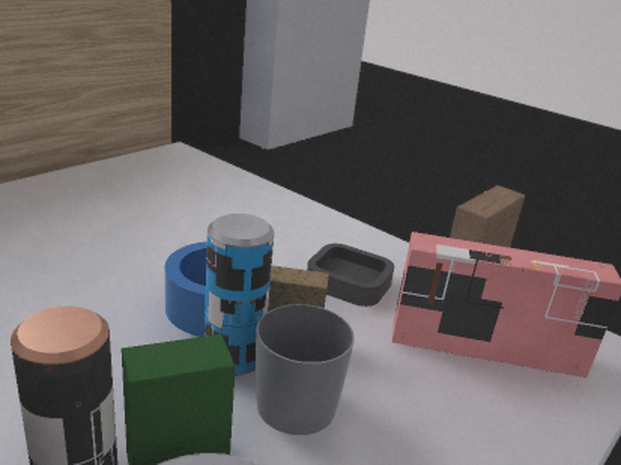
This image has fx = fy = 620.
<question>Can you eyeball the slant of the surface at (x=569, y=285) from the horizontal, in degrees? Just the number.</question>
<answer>89</answer>
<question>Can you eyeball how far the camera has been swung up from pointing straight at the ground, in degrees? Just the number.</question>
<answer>63</answer>
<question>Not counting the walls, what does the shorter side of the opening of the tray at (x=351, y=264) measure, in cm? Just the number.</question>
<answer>5.9</answer>
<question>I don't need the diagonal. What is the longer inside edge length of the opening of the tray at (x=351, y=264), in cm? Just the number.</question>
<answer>6.8</answer>
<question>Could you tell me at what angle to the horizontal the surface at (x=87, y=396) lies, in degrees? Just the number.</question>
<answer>90</answer>
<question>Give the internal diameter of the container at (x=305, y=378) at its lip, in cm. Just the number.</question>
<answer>7.2</answer>
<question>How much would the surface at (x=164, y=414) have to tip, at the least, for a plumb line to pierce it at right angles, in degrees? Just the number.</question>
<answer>90</answer>
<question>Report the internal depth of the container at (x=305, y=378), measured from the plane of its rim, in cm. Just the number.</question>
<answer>6.6</answer>
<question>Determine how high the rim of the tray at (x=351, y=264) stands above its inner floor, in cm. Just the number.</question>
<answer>1.5</answer>
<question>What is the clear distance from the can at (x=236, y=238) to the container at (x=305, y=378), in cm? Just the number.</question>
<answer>1.4</answer>
